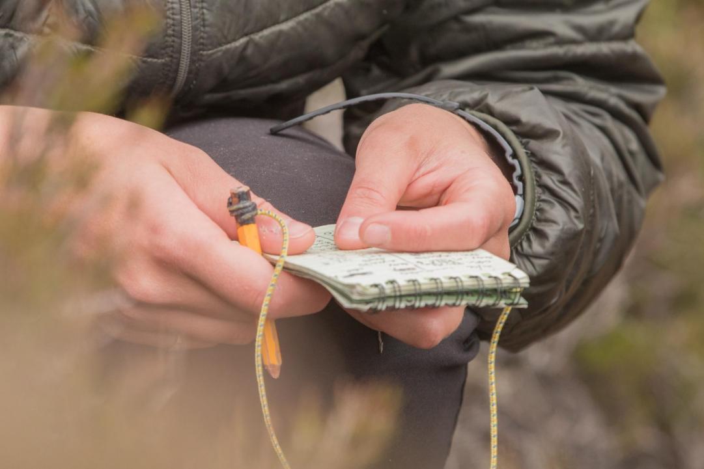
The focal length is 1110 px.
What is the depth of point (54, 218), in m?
0.386
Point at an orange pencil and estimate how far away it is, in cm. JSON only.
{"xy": [253, 242], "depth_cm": 49.0}
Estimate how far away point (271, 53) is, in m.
0.651
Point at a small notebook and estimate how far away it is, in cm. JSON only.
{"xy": [408, 276], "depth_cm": 45.6}
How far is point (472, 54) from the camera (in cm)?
71.5
